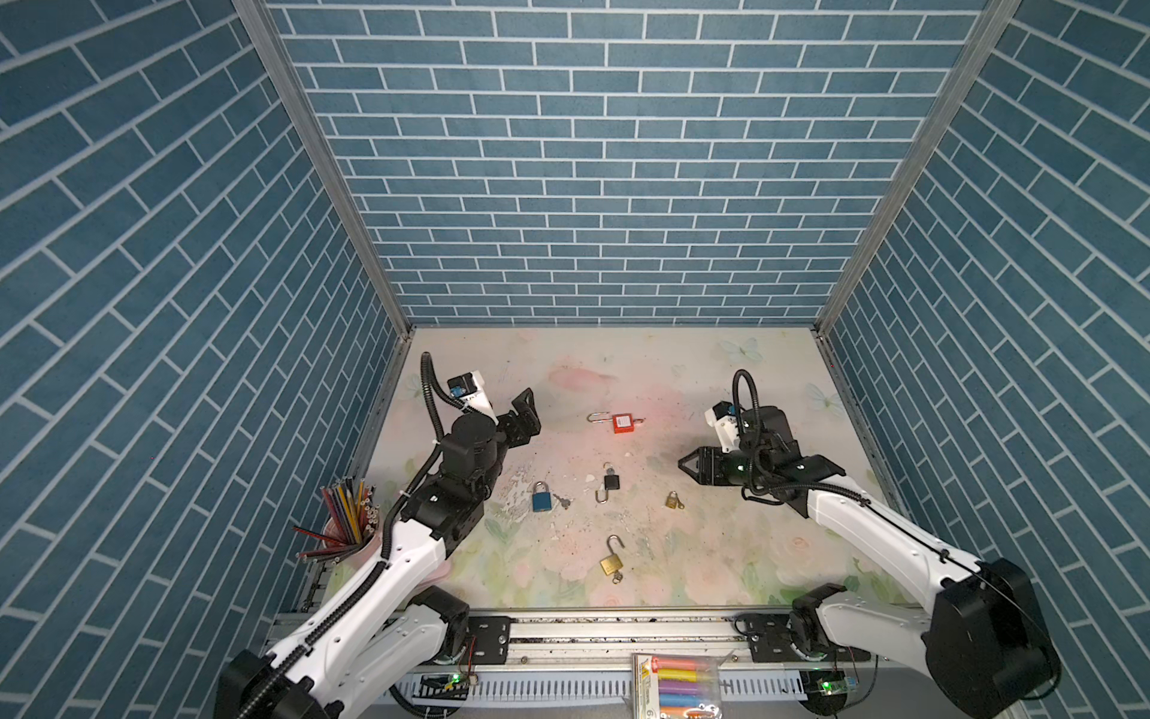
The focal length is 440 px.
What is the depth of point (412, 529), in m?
0.531
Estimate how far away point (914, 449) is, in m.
0.925
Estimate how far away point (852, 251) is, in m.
1.092
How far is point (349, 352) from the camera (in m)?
1.008
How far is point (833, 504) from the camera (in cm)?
55.6
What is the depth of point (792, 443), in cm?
66.7
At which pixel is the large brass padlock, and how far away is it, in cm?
(611, 565), 84.0 cm
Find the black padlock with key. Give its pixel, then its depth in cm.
(611, 480), 94.3 cm
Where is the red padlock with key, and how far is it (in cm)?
(622, 424), 101.4 cm
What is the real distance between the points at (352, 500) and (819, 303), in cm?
120.7
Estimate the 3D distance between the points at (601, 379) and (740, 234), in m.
0.485
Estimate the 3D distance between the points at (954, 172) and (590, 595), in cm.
103.6
